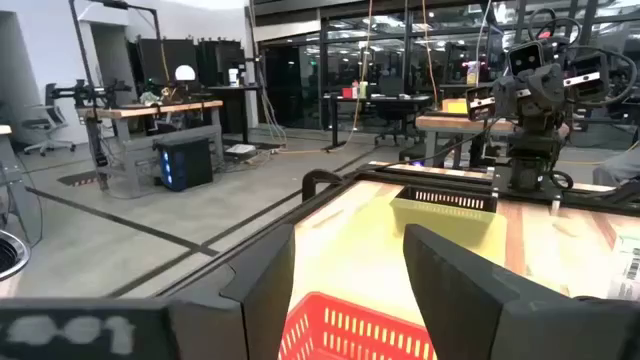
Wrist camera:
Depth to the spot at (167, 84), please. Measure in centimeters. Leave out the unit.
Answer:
318.4
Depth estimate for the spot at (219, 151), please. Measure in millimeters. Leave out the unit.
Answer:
3881
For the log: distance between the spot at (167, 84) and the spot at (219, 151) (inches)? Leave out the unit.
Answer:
38.0
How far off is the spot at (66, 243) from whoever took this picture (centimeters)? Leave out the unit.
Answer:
230.1
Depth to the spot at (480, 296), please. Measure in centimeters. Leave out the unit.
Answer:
6.4
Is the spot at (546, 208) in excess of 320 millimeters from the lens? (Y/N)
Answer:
Y
